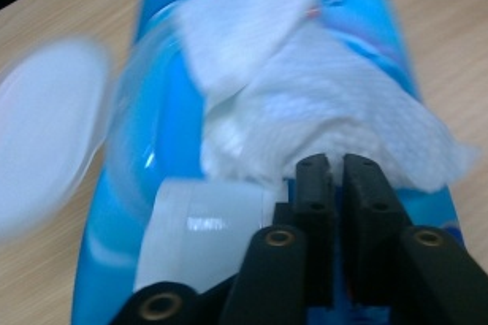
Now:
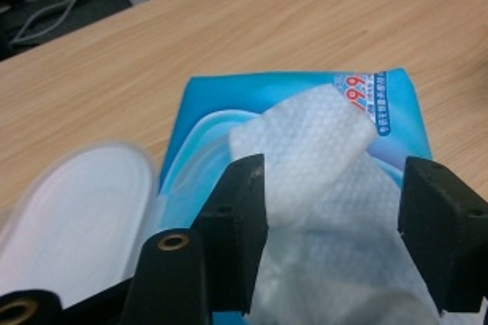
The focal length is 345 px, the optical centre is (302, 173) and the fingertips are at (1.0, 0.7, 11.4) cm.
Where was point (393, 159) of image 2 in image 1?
[350, 28]
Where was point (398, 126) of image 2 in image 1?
out of view
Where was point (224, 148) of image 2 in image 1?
[176, 23]
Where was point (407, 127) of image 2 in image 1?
out of view
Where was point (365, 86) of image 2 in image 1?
out of view
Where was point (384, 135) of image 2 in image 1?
[339, 5]
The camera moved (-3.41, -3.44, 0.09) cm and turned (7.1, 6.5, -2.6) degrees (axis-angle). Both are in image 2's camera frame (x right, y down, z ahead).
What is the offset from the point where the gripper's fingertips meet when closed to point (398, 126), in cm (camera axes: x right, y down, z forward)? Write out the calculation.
Same point in image 1: out of view, so can't triangulate
Estimated depth ≈ 14.7 cm
Right of the camera = (x - centre x) × depth / focal length = (398 - 302) × 14.7 / 345 = 4.1 cm
Down from the camera = (y - centre y) × depth / focal length = (126 - 173) × 14.7 / 345 = -2.0 cm
From the fingertips = (right, down, depth) - fingertips = (4.1, -2.0, 14.7) - (1.0, 0.7, 11.4) = (3.1, -2.7, 3.3) cm
Between the fingers? no
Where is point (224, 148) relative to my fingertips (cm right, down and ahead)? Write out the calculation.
Same point in image 1: (176, 23)
Lens distortion: small
Without the rotation = (176, 23) rotated by (-7.1, -6.5, 2.6) degrees = (143, 59)
Disparity in y = 59 - 148 = -89 px
Pixels from centre = 59 - 173 = -114 px
Depth = (focal length × move down - pixels from centre × move ahead) / disparity = (345 × (-3.44) - (-114) × 0.09) / (-89) = (-1186.8 - (-10.26)) / (-89) = -1176.54 / (-89) = 13.2 cm
Right of the camera = (x - centre x) × depth / focal length = (224 - 302) × 13.2 / 345 = -3.0 cm
Down from the camera = (y - centre y) × depth / focal length = (148 - 173) × 13.2 / 345 = -1.0 cm
From the fingertips = (right, down, depth) - fingertips = (-3.0, -1.0, 13.2) - (1.0, 0.7, 11.4) = (-4.0, -1.7, 1.8) cm
Between the fingers? no
